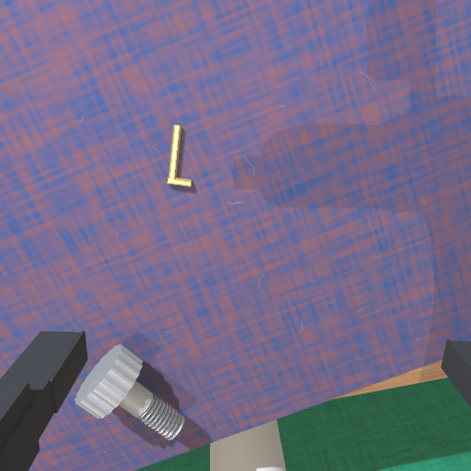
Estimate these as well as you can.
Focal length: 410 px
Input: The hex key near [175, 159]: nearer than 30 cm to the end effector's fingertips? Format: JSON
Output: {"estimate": true}
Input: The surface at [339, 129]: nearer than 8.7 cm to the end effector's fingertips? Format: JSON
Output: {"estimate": false}
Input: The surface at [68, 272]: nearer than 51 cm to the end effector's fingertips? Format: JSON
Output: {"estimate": true}
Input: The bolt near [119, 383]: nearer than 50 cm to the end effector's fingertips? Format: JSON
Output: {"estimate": true}
